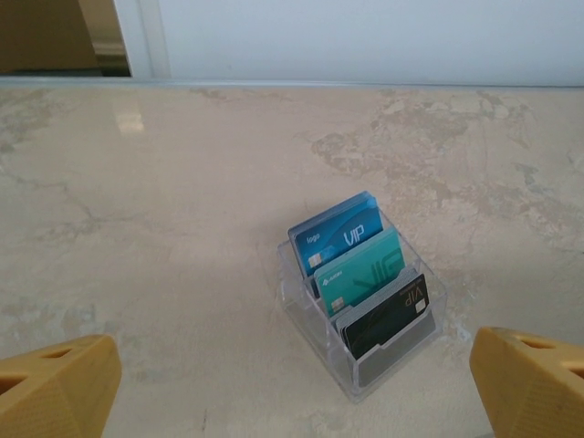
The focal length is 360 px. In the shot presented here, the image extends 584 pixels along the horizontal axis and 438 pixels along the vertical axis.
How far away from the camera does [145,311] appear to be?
297mm

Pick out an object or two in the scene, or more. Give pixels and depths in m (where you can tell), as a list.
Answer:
- clear tray (392, 354)
- blue card (342, 235): 0.291 m

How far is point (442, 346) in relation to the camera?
0.301 metres

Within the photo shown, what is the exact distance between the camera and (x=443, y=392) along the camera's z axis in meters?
0.277

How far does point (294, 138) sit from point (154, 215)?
0.205m

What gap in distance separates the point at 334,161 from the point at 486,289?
0.220 metres

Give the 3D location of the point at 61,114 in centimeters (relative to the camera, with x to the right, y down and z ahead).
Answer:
(-29.4, -13.3, 45.7)

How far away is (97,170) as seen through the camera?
1.304 feet

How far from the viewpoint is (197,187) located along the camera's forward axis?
395 mm

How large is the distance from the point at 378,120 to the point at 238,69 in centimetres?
27.4

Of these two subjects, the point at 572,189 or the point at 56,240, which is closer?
the point at 56,240

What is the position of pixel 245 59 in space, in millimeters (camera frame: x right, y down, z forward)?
(-75, -271, 613)

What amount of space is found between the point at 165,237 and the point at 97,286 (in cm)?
7.3

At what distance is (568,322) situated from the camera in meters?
0.326

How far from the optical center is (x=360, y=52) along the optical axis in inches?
24.72

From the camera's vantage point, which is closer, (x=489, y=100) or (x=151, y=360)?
(x=151, y=360)

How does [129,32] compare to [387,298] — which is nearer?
[387,298]

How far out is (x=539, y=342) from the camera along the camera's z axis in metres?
0.080
